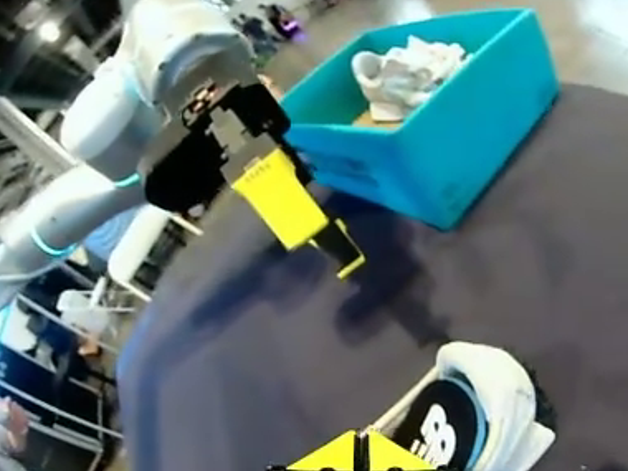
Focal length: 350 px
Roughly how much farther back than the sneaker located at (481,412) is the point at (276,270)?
~37.5 centimeters
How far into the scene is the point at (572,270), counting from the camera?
~24.2 centimeters
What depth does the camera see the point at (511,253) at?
~29.3 centimeters
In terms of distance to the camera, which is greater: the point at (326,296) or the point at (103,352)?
the point at (103,352)
